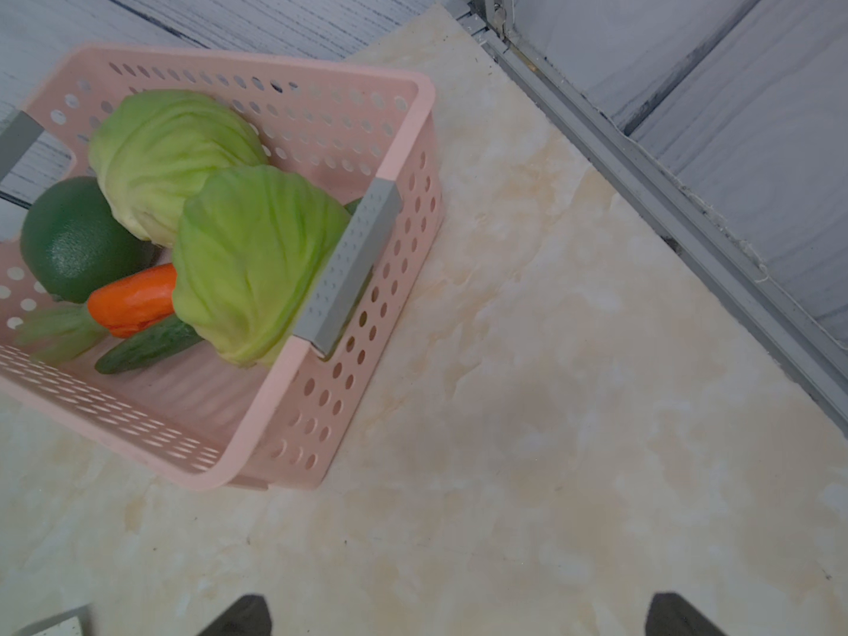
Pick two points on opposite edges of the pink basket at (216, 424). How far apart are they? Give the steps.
True span ≈ 20.8 cm
Opposite edges: (79, 431), (253, 54)
Apparent span = √((253 − 79)² + (431 − 54)²) = 415 px
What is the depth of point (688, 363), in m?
0.21
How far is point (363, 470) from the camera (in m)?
0.22
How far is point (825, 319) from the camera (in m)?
0.25
